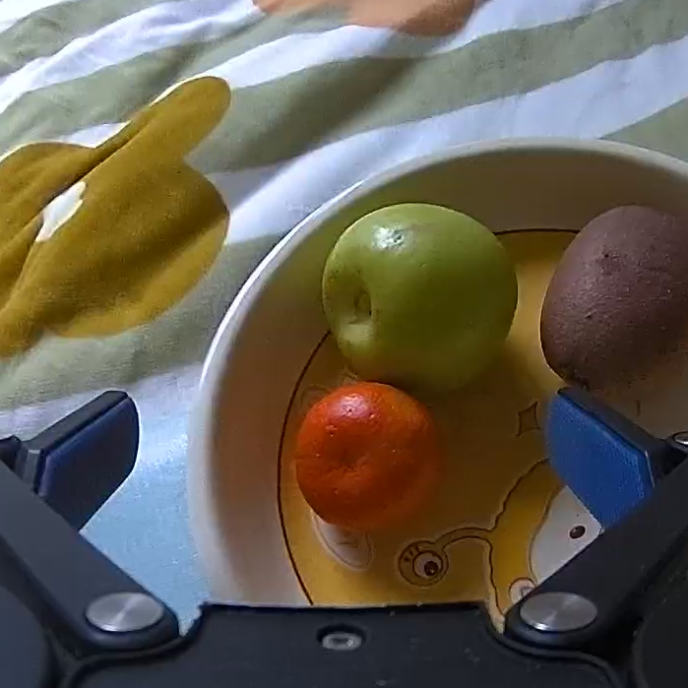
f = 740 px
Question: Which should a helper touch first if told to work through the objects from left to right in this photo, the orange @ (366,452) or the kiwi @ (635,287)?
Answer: The orange.

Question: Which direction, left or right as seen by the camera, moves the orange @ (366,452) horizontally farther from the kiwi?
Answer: Left.

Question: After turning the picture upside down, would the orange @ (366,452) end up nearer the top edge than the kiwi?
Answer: Yes.

